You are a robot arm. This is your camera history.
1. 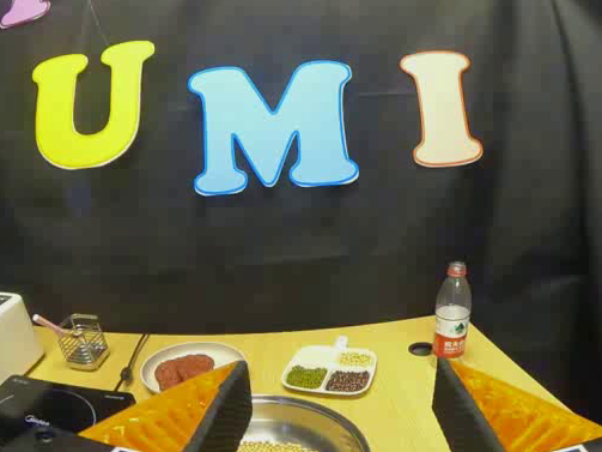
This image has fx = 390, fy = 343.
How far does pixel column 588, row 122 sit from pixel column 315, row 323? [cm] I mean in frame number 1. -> roughly 83.8 cm
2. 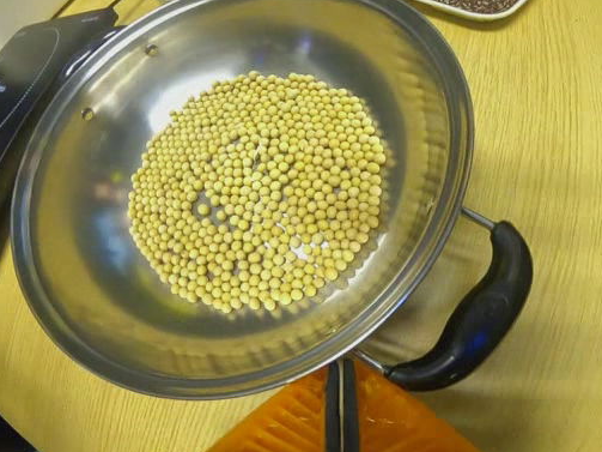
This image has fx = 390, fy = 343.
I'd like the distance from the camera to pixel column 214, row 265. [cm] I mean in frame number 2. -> Around 20.9 cm.
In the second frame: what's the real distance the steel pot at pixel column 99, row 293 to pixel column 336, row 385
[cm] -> That's roughly 15.0 cm.
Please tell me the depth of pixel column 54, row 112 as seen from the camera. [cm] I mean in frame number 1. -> The camera is 70.2 cm from pixel column 54, row 112.
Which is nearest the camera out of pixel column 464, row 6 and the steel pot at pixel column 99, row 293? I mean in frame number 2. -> It looks like the steel pot at pixel column 99, row 293 is nearer.
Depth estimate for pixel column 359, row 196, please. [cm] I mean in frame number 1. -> 80.7 cm, roughly.
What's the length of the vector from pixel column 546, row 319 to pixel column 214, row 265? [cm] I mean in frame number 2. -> They're about 18.4 cm apart.
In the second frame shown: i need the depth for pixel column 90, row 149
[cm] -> Looks like 23.3 cm.
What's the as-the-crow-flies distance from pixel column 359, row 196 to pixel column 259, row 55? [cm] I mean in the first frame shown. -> About 40.5 cm, straight-line.
